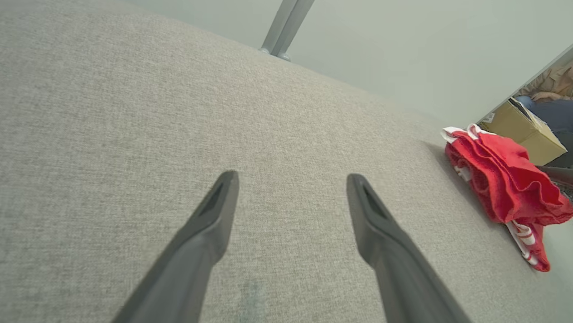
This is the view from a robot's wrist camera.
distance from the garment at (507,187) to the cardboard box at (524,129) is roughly 0.908 m
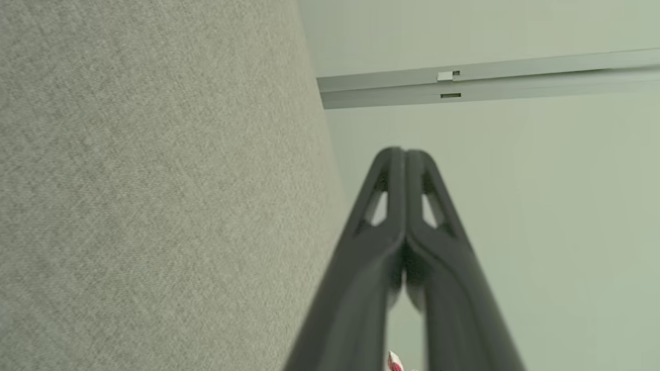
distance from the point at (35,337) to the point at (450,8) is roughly 0.625 m
